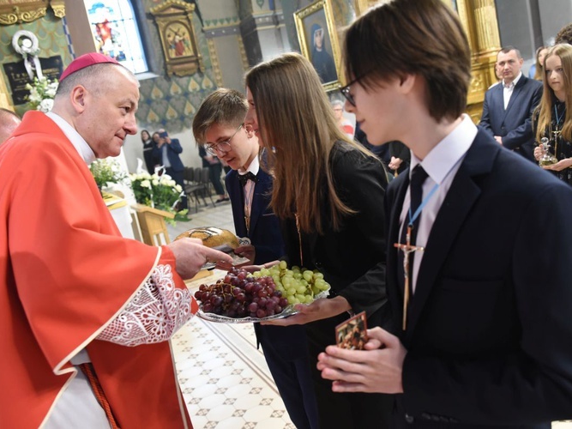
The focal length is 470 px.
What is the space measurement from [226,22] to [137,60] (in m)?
3.34

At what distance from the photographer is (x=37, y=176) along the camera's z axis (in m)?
1.52

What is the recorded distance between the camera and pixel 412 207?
1.11 metres

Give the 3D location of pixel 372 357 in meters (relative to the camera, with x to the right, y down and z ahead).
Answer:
(0.18, 0.30, 1.00)

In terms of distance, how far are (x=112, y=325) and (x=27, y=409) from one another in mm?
346

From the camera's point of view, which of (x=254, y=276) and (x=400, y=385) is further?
(x=254, y=276)

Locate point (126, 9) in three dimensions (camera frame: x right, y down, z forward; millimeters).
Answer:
(-5272, -6789, 15571)

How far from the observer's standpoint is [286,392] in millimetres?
2318

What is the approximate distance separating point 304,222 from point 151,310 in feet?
2.06

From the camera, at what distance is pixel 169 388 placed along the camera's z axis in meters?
1.77

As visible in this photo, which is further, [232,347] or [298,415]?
[232,347]

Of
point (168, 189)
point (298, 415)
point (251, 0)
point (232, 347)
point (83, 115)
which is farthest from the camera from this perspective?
point (251, 0)

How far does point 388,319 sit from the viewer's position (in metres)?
1.49

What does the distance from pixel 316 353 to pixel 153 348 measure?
652mm

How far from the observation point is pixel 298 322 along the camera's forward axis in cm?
169

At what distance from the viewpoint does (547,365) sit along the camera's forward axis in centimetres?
87

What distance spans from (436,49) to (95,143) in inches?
53.4

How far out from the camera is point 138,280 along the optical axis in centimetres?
154

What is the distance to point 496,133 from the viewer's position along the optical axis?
551 centimetres

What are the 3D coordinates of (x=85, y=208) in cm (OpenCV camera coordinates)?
(-66, -2, 154)

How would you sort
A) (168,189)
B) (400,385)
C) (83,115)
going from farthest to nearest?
(168,189) → (83,115) → (400,385)

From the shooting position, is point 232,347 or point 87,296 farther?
point 232,347

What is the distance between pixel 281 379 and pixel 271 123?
128 cm
